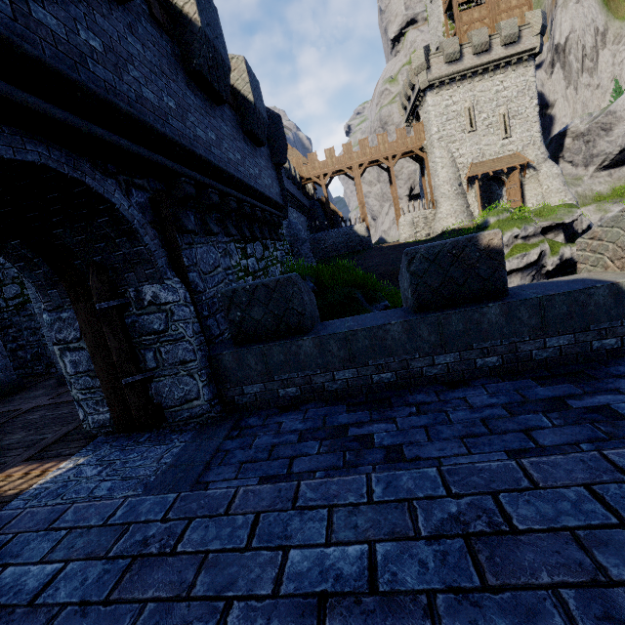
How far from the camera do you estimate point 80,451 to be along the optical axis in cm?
498

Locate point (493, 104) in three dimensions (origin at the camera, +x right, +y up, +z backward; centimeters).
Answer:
(1768, 2025, -3050)

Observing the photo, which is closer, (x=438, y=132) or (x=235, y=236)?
(x=235, y=236)

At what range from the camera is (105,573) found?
1.44 m

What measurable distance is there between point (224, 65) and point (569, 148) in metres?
45.4

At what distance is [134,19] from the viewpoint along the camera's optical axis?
437cm

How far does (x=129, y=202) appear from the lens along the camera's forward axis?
414cm

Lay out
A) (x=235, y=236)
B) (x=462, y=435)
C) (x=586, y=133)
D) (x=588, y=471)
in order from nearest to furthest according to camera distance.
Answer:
(x=588, y=471)
(x=462, y=435)
(x=235, y=236)
(x=586, y=133)

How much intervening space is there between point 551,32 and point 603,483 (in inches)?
2965

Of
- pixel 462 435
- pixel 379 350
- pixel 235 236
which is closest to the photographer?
pixel 462 435

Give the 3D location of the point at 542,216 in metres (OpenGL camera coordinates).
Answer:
(16.71, 6.99, -22.70)

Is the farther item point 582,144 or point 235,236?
point 582,144

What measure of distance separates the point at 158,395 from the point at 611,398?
19.6 feet

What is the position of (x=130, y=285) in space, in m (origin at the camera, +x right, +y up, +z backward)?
(-2.71, 0.40, -4.64)

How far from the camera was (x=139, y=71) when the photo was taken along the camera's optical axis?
4.24 metres

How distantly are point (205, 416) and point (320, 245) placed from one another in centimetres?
3415

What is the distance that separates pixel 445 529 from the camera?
129 cm

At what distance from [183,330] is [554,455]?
449cm

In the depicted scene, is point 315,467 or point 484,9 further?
point 484,9

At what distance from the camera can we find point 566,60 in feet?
154

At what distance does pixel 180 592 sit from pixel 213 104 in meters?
8.07

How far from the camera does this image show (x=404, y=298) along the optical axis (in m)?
5.51

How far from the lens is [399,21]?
224ft
